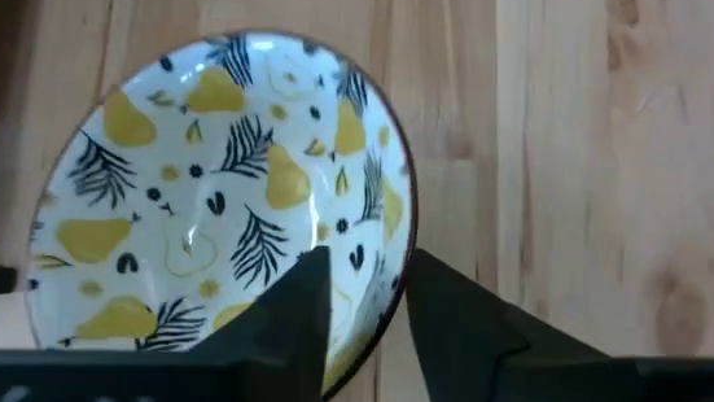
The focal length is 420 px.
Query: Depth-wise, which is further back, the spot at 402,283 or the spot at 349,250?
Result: The spot at 349,250
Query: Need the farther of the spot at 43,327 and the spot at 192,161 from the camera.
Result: The spot at 192,161
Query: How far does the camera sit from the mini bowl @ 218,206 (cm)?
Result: ~12.4 cm
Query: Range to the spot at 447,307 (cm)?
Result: ~7.8 cm
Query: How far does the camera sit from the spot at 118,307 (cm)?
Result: ~11.1 cm
